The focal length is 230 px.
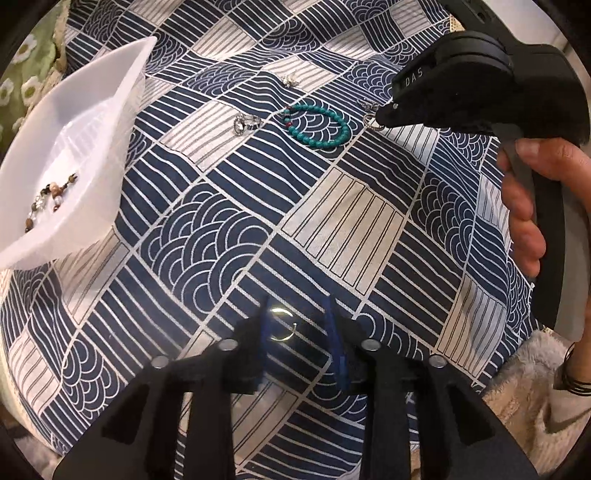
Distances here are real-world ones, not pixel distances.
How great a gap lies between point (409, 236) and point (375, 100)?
0.596ft

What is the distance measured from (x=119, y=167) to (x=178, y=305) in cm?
12.0

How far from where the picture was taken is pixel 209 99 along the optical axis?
0.190 m

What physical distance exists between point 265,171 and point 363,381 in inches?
5.88

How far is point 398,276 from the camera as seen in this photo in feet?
0.496

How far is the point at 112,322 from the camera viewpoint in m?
0.113

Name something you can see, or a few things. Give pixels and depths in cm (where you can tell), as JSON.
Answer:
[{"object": "translucent white plastic tray", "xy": [122, 122], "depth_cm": 12.3}, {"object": "thin plain metal ring", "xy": [282, 325]}, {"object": "navy-and-cream patterned cloth", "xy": [332, 229], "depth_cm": 15.6}]

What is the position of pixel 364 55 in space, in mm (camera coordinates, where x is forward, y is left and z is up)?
(263, -113, 312)

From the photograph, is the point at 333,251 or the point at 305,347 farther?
the point at 333,251

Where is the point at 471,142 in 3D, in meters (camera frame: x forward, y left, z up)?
(0.214, -0.238, 0.139)

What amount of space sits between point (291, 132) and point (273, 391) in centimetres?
19.8

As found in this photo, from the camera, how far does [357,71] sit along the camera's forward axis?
0.795 feet

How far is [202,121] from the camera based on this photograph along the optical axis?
0.177 meters

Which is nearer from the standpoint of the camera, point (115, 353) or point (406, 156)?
point (115, 353)

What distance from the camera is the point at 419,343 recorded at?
5.42 inches

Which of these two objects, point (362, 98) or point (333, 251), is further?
point (362, 98)

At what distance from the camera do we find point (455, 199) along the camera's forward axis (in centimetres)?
18.4

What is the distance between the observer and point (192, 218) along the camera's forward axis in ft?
0.477
